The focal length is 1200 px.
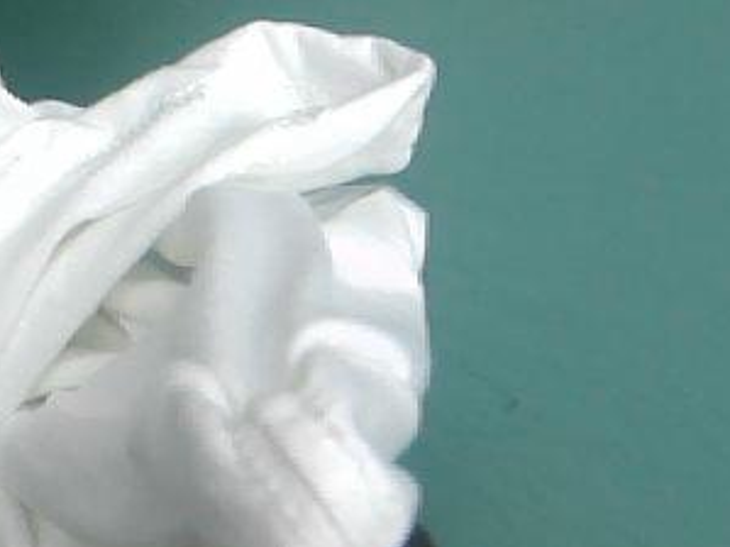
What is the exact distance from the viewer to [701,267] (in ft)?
1.091

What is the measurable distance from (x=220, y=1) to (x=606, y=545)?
0.590ft

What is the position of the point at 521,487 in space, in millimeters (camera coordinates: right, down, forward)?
(42, 57, 323)

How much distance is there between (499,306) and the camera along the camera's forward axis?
1.073 feet

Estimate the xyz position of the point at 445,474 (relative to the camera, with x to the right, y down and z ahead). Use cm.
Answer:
(2.1, 5.4, 32.1)

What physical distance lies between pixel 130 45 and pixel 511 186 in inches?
4.34

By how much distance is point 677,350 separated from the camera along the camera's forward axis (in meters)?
0.330

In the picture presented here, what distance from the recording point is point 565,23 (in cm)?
33.6

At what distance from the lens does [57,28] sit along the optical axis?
1.065 ft

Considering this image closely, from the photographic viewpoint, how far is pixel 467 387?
0.324 m

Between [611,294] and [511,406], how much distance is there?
4.1 cm

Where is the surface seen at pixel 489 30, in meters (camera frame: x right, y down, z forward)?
(0.034, -0.067, 0.334)

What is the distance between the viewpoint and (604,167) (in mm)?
333

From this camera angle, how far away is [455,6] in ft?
1.096

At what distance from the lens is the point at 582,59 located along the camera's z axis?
335mm
